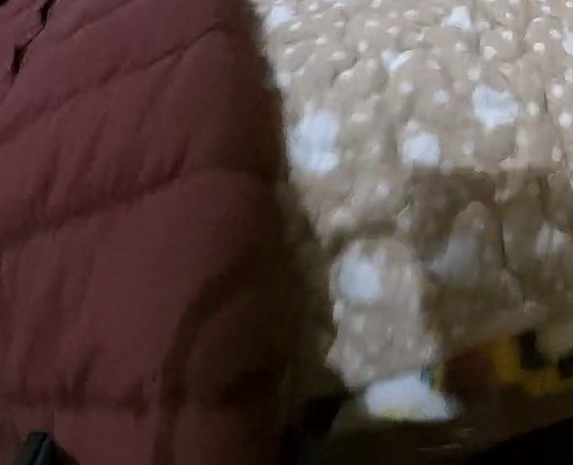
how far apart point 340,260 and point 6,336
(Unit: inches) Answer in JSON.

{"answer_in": 3.9}

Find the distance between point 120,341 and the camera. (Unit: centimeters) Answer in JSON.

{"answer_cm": 9.5}

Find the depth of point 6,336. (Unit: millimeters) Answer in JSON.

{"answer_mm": 115}

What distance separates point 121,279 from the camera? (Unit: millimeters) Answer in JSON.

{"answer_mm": 101}

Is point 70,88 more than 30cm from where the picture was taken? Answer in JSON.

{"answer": false}

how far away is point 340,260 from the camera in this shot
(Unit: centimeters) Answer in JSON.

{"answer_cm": 9.6}

